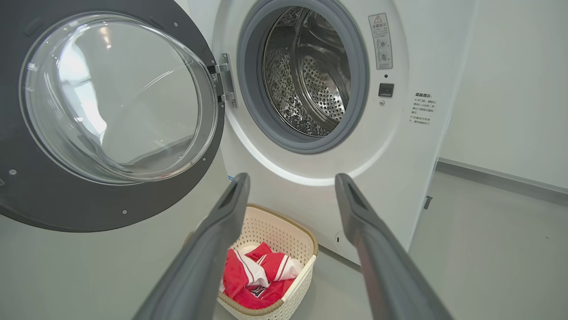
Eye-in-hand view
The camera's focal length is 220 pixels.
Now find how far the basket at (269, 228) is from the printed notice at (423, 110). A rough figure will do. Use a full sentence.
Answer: Going straight from the printed notice at (423, 110) to the basket at (269, 228) covers 44 centimetres.
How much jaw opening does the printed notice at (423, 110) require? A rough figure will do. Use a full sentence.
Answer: The estimated width of the printed notice at (423, 110) is 3 centimetres.
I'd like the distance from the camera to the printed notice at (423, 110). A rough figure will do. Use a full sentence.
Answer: From the lens, the printed notice at (423, 110) is about 31 centimetres away.
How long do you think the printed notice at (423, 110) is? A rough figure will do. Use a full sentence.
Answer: From one end to the other, the printed notice at (423, 110) is roughly 4 centimetres.
